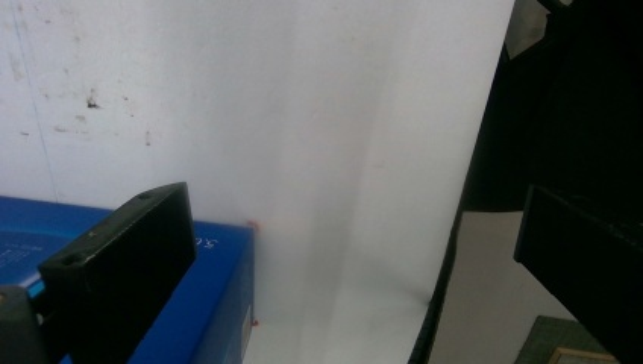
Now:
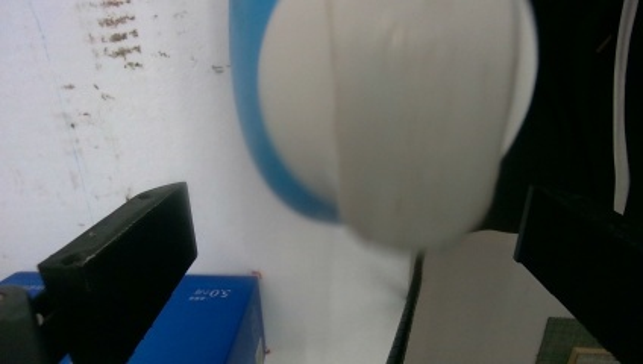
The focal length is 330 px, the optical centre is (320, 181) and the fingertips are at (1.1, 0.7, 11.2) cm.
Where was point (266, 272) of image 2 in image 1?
[264, 224]
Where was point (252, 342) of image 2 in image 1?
[239, 308]
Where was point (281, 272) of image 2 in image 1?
[282, 226]
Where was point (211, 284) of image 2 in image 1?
[197, 231]
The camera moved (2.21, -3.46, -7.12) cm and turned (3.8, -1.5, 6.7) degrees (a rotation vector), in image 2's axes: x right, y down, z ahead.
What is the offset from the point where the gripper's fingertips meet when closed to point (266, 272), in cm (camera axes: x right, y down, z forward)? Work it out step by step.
Match in image 1: (264, 224)
Lens distortion: small
Without the rotation = (264, 224) rotated by (-3.8, 1.5, -6.7) degrees = (279, 252)
Parallax in y = 252 - 272 = -20 px
Pixels from centre = 252 - 181 = 71 px
Depth = (focal length × move down - pixels from centre × move ahead) / parallax = (330 × (-3.46) - 71 × (-7.12)) / (-20) = (-1141.8 - (-505.52)) / (-20) = -636.28 / (-20) = 31.8 cm
Right of the camera = (x - centre x) × depth / focal length = (266 - 320) × 31.8 / 330 = -5.2 cm
Down from the camera = (y - centre y) × depth / focal length = (272 - 181) × 31.8 / 330 = 8.8 cm
Offset = (right, down, depth) - fingertips = (-5.2, 8.8, 31.8) - (1.1, 0.7, 11.2) = (-6.3, 8.1, 20.6) cm
Between the fingers? no
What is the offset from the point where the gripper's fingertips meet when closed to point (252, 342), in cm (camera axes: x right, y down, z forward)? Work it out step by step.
Match in image 1: (239, 308)
Lens distortion: small
Without the rotation = (239, 308) rotated by (-3.8, 1.5, -6.7) degrees = (263, 341)
Parallax in x = 263 - 252 = 11 px
Pixels from centre = 263 - 320 = -57 px
Depth = (focal length × move right - pixels from centre × move ahead) / parallax = (330 × 2.21 - (-57) × (-7.12)) / 11 = (729.3 - 405.84) / 11 = 323.46 / 11 = 29.4 cm
Right of the camera = (x - centre x) × depth / focal length = (252 - 320) × 29.4 / 330 = -6.1 cm
Down from the camera = (y - centre y) × depth / focal length = (342 - 181) × 29.4 / 330 = 14.3 cm
Offset = (right, down, depth) - fingertips = (-6.1, 14.3, 29.4) - (1.1, 0.7, 11.2) = (-7.2, 13.6, 18.2) cm
Between the fingers? no
